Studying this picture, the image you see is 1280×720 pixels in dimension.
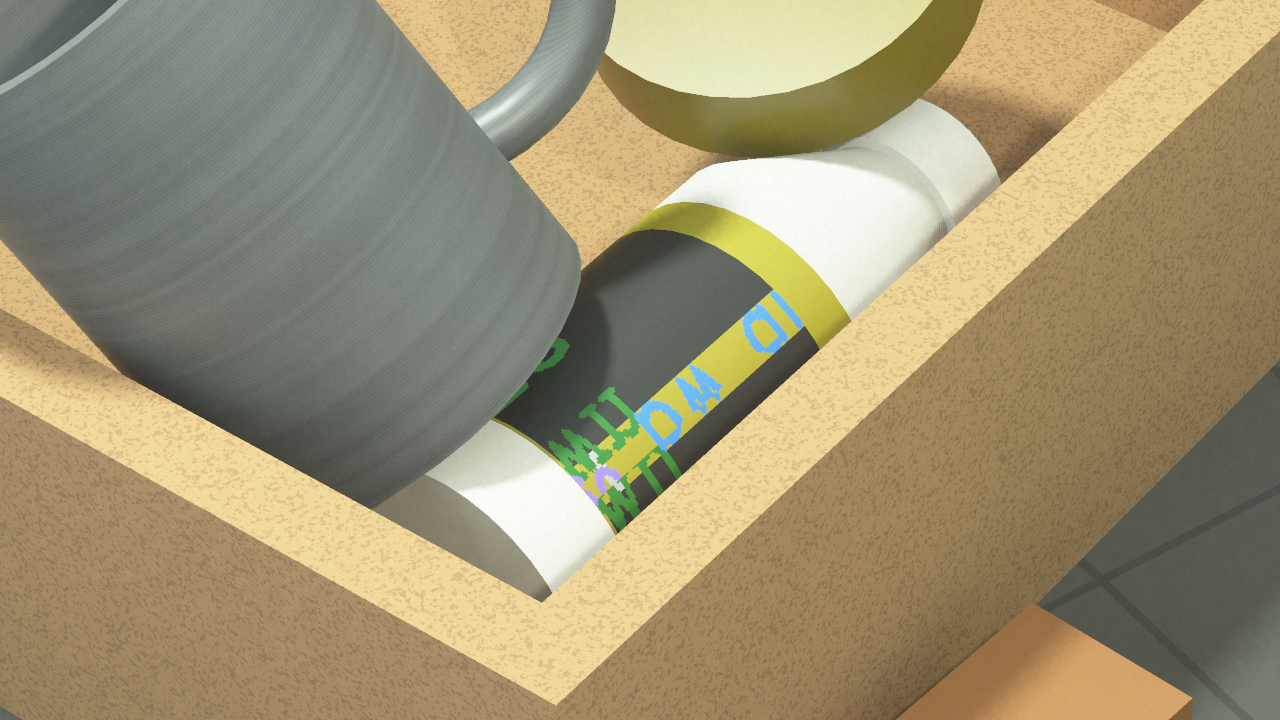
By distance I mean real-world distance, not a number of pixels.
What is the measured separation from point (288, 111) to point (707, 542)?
87mm

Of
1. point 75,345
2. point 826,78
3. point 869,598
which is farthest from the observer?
point 75,345

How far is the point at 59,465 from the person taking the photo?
2.250ft

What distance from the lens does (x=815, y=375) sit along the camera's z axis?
68.1 cm

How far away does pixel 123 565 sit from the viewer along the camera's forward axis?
2.266 ft

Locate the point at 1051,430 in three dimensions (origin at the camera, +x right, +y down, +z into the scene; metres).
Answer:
(0.064, 0.011, 0.727)

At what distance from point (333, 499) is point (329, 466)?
0.028 metres

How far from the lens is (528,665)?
0.640m

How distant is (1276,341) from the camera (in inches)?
30.91

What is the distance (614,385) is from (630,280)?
24 millimetres

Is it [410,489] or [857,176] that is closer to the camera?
[410,489]

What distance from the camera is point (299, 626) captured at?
0.667 meters

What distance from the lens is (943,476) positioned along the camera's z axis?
0.703 metres

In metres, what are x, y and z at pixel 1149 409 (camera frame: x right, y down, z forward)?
(0.082, 0.008, 0.754)

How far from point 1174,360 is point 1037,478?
0.127 feet

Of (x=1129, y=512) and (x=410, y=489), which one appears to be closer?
(x=410, y=489)

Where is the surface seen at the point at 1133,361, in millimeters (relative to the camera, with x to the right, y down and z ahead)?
(78, 0, 742)

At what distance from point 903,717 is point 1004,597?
46 millimetres

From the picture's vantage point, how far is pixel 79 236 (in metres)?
0.675

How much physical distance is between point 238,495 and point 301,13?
7.0cm

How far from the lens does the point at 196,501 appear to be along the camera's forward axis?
66.7 centimetres

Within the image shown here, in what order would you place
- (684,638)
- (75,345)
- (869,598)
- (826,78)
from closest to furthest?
(684,638)
(869,598)
(826,78)
(75,345)
